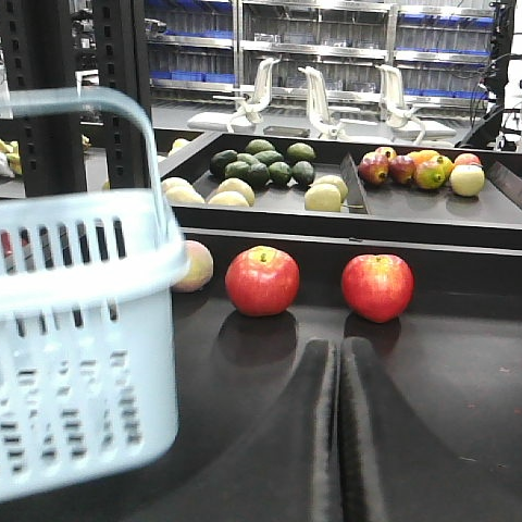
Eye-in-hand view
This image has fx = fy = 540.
Along the tool's pointing axis, how far past the tip is the basket near (90, 348)?
a: 11.4 centimeters
b: 19.5 centimeters
Answer:
b
I need to center on the basket near (90, 348). Shift left or right?
a: left
b: right
Answer:
a
